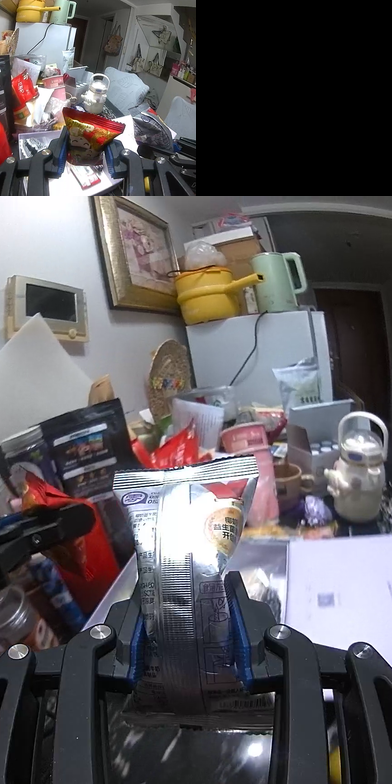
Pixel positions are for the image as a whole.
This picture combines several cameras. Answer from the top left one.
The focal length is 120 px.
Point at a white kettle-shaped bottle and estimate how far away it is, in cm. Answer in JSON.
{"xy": [95, 95], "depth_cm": 54.1}
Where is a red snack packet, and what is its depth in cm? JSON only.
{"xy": [91, 134], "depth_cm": 8.6}
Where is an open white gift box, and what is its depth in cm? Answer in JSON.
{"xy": [31, 137], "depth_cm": 31.9}
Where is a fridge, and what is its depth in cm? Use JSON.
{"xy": [46, 41], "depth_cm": 83.1}
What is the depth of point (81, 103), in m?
0.632
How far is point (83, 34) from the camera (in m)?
3.489
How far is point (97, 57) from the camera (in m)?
3.169
